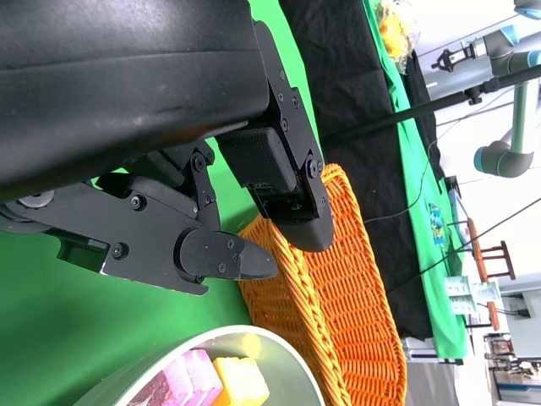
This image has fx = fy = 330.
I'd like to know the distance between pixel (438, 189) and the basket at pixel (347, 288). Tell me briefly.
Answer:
Straight line: 737 mm.
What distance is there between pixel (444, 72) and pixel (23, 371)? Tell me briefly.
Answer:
About 1570 mm, straight-line.
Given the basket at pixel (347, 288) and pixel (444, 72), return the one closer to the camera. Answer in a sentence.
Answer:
The basket at pixel (347, 288) is nearer.
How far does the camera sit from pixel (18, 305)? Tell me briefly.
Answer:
Looks like 178 mm.
